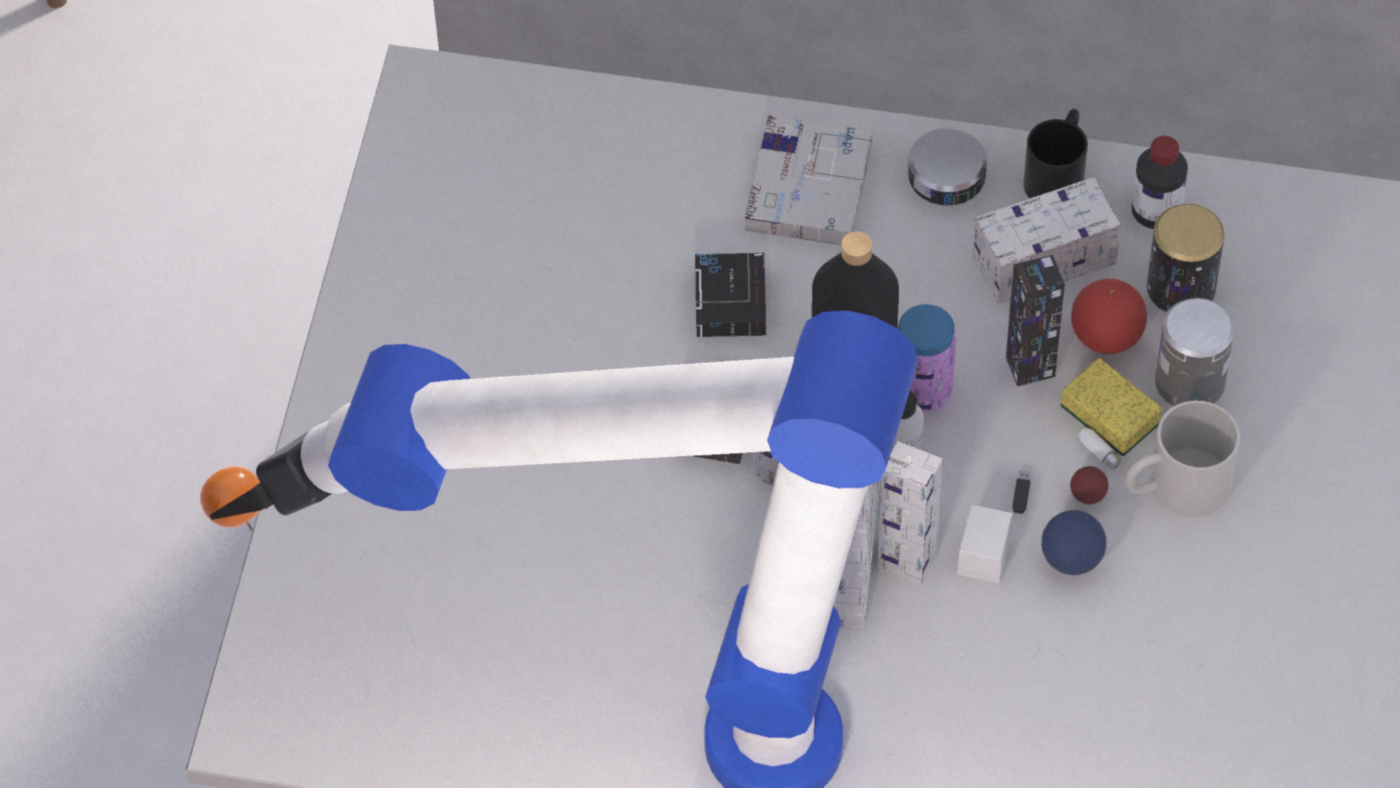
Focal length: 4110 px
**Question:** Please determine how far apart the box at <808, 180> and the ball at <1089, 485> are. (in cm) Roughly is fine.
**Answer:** 49 cm

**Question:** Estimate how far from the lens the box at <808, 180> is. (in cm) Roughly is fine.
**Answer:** 446 cm

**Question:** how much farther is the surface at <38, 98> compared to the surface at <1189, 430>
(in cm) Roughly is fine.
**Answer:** 119 cm

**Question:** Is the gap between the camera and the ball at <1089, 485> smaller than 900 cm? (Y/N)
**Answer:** Y

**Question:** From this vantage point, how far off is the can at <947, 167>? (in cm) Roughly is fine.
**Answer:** 445 cm

